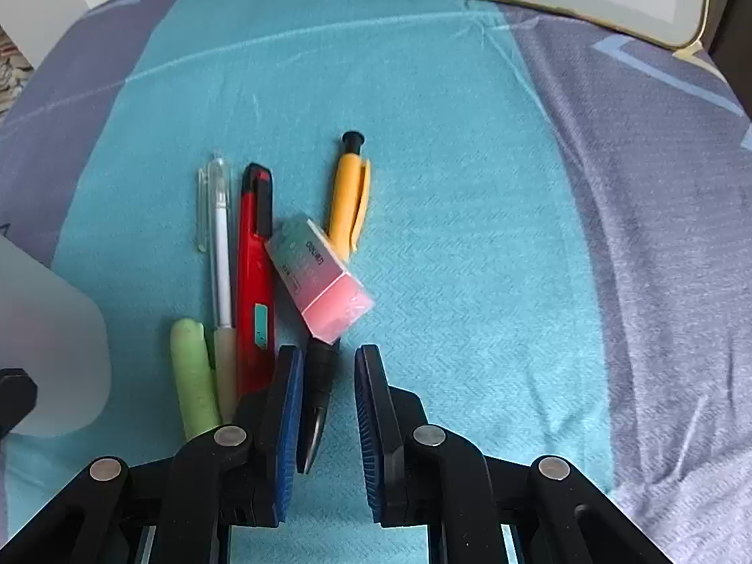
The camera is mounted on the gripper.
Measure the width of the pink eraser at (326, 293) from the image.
Approximately 2.0 centimeters.

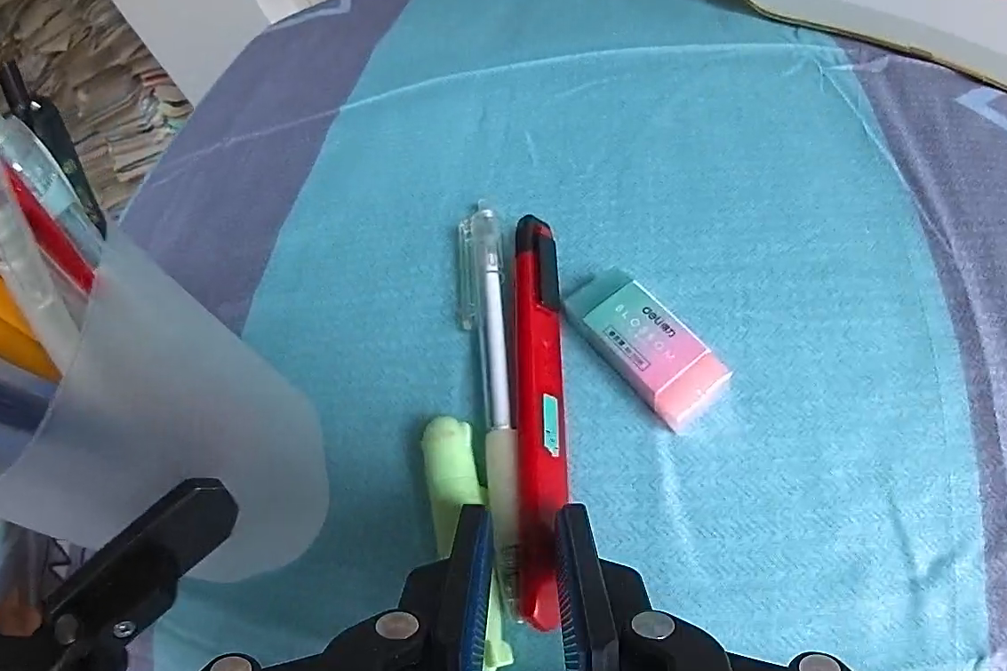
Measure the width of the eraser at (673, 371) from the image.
Approximately 2.1 centimeters.

